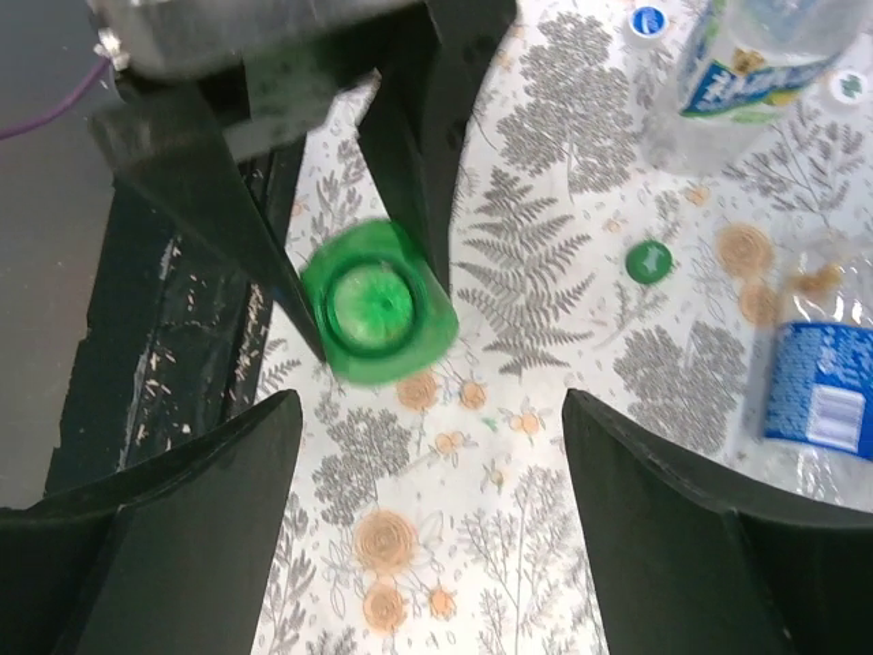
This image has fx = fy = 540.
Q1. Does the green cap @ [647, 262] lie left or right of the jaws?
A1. Right!

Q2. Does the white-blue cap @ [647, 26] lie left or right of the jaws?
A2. Right!

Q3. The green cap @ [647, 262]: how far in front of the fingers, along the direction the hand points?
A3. Something like 19.7 cm.

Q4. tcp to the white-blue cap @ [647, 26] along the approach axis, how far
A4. 35.7 cm forward.

